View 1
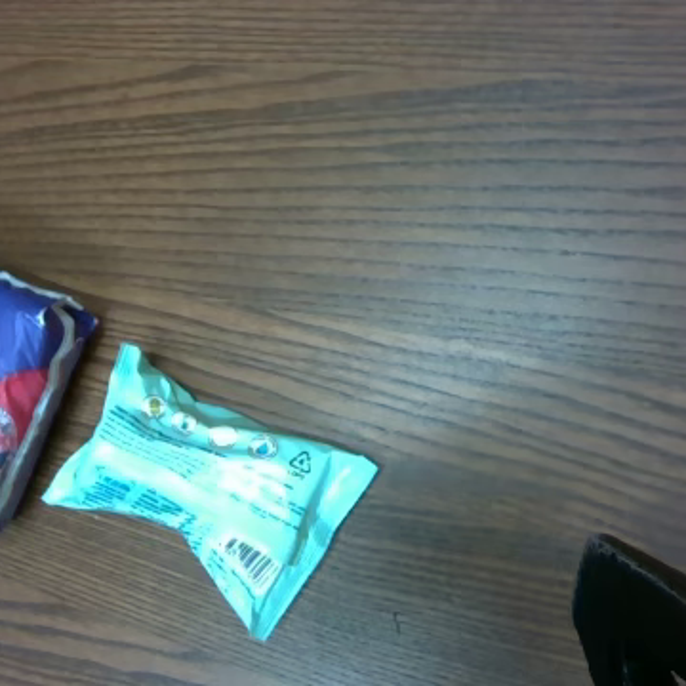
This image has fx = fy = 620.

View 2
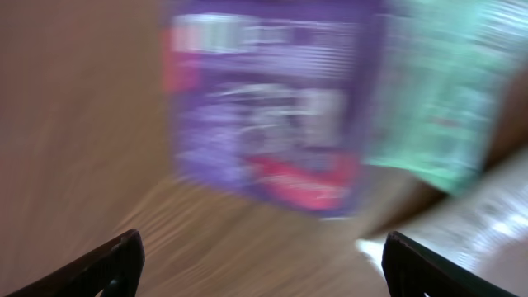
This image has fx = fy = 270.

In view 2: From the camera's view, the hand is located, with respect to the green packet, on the left.
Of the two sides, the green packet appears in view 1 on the left.
